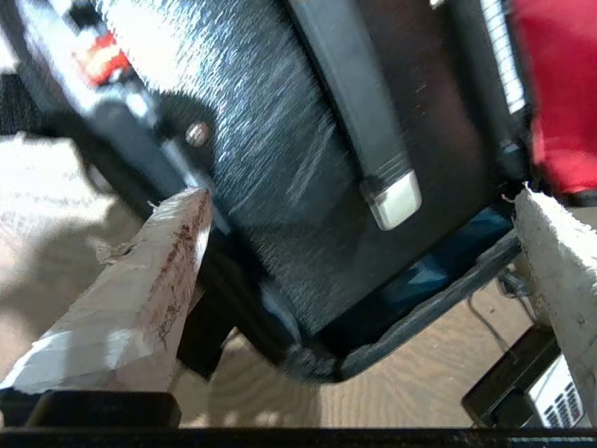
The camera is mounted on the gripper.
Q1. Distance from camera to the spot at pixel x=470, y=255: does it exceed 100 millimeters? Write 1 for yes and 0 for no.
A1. 1

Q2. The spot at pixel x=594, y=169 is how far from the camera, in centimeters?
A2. I'd estimate 23.9 centimeters.

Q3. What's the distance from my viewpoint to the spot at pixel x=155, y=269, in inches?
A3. Roughly 3.5 inches.

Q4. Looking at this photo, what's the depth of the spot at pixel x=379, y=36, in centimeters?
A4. About 22.3 centimeters.

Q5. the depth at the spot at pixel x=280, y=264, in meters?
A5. The depth is 0.230 meters.

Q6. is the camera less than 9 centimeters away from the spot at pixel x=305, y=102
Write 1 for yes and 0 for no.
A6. 0

